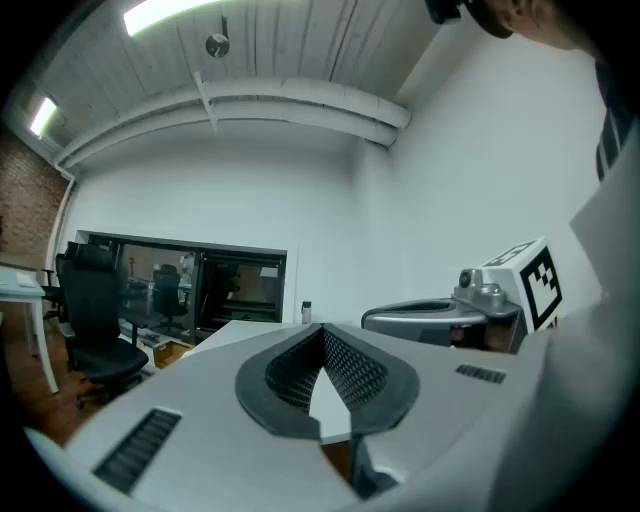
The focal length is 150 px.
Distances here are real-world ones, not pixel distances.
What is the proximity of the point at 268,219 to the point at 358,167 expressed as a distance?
39.88 inches

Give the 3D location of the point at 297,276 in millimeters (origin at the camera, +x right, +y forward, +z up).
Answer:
(-192, 1237, -191)

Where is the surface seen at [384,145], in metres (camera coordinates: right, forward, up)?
(0.610, 1.200, 1.035)

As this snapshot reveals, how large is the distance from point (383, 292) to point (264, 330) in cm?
84.0

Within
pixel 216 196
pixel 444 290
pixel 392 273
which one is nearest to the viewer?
pixel 444 290

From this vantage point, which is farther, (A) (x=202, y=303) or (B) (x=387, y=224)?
(A) (x=202, y=303)

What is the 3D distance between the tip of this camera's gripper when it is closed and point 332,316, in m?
1.229

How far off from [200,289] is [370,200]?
1.803 metres

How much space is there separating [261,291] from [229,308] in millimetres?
487

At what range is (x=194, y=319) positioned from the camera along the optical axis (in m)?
1.197

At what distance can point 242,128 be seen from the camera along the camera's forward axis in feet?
4.122

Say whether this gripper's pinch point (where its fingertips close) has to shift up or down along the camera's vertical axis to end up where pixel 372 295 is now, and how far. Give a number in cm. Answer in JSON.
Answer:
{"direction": "down", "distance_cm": 23.1}

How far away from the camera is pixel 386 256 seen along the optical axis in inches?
39.52

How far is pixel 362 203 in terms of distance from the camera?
4.100ft

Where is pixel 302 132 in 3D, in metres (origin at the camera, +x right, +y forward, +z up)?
(-0.193, 1.353, 1.294)

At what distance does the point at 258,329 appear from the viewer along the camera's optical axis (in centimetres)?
92.7

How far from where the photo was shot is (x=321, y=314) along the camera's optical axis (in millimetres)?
1218

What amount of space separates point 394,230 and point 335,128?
3.316 ft

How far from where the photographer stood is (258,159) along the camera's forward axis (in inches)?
53.84

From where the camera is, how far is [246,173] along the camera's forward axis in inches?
51.75

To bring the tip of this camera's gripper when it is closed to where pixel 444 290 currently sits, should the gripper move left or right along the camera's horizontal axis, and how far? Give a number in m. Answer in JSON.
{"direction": "right", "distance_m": 0.642}

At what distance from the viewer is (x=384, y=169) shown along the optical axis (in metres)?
1.161

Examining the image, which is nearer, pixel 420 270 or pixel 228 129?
pixel 420 270

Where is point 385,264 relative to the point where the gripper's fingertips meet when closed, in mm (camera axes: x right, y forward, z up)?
(439, 881, -22)

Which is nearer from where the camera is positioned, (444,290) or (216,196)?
(444,290)

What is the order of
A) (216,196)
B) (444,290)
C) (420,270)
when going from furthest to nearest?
(216,196) > (420,270) > (444,290)

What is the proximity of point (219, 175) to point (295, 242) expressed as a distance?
3.474 feet
